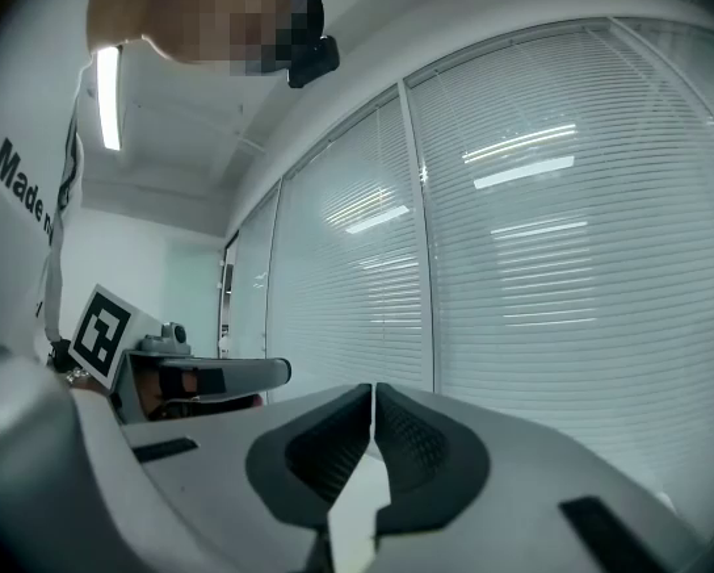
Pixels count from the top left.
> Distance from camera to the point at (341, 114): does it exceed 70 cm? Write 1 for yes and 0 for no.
1
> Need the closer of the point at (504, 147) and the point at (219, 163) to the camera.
The point at (504, 147)
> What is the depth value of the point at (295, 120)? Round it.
Around 150 cm
